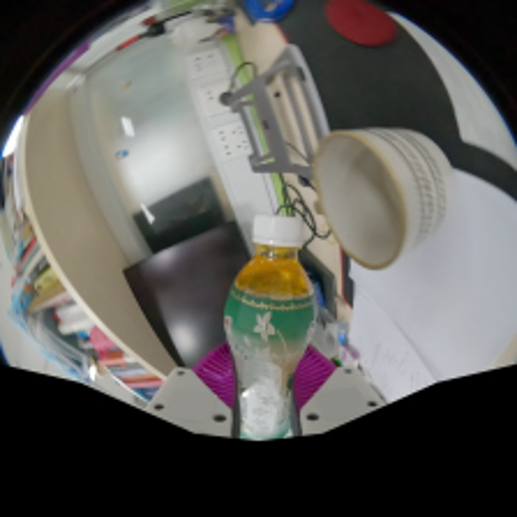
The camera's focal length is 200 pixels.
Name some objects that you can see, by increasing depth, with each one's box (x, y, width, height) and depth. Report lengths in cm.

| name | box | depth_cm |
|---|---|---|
| white ceramic cup | [314, 129, 141, 141] | 15.4 |
| white paper sheet | [351, 289, 85, 113] | 26.3 |
| black cable | [219, 62, 39, 44] | 32.4 |
| book | [99, 349, 37, 18] | 41.9 |
| book | [108, 362, 40, 17] | 44.9 |
| black cable | [277, 175, 55, 74] | 45.0 |
| black monitor | [125, 222, 127, 145] | 46.5 |
| book | [134, 388, 25, 14] | 53.5 |

